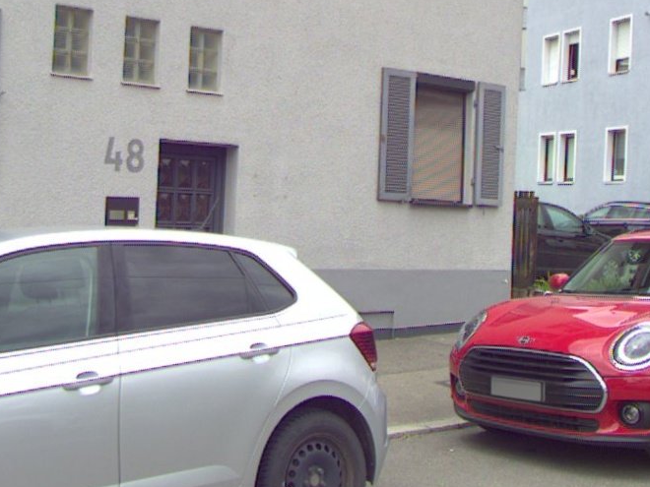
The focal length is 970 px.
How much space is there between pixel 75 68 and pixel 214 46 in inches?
59.3

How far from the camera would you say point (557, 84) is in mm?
31596

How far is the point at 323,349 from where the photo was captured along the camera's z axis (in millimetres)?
4630

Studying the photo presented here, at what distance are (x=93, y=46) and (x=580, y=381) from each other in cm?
501

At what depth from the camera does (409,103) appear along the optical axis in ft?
37.1

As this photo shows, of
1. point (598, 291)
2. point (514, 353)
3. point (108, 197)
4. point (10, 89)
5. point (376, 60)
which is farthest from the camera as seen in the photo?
point (376, 60)

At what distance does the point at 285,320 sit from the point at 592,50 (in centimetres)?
2732

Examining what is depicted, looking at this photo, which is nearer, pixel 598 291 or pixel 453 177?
pixel 598 291

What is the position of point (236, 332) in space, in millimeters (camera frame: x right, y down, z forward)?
(-404, 377, 4317)

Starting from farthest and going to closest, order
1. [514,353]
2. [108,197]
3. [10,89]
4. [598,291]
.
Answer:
[108,197] > [10,89] > [598,291] > [514,353]

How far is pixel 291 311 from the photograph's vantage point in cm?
459

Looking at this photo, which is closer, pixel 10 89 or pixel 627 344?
pixel 627 344

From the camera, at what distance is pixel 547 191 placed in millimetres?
31998

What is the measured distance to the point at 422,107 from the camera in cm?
1151

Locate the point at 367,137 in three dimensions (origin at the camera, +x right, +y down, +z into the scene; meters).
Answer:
(0.44, -1.12, 10.77)

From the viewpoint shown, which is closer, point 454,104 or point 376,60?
point 376,60

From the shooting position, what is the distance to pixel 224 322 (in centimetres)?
431

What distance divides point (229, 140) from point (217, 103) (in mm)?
380

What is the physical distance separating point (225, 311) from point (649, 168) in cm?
2531

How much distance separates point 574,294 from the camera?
676cm

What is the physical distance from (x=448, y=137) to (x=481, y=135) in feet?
1.44

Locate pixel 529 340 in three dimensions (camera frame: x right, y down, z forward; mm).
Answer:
(1233, 572, 6338)

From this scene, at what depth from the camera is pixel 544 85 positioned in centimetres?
3220
